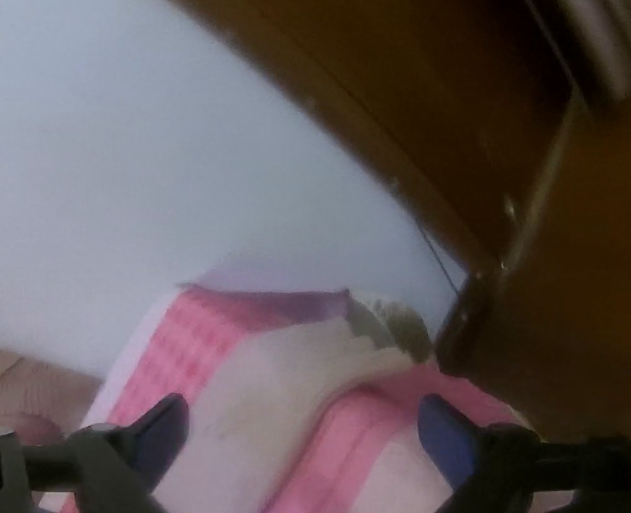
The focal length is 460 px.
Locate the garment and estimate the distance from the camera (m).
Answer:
(271,375), 0.243 m

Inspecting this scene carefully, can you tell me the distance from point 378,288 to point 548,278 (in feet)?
1.079

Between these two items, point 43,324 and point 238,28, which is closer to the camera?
point 43,324

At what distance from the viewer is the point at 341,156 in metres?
0.594

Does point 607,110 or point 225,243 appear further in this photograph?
point 607,110

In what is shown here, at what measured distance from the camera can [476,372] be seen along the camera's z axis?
2.524ft

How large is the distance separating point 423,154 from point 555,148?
0.395m

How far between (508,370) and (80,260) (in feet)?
2.129

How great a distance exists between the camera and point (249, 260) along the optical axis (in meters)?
0.544

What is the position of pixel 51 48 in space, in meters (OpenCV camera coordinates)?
(-0.262, -0.214, 0.393)

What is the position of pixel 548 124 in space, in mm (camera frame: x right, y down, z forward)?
(457, -264, 832)

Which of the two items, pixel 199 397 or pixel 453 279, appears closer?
pixel 199 397

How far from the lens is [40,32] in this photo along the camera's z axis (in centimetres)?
38.3

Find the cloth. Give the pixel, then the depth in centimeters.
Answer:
(182,337), 35.3 centimeters

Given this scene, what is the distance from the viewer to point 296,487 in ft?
0.618

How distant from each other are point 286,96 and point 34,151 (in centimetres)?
28.7

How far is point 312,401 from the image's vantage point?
0.211 m

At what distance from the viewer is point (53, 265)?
1.398ft

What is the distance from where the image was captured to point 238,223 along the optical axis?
20.87 inches
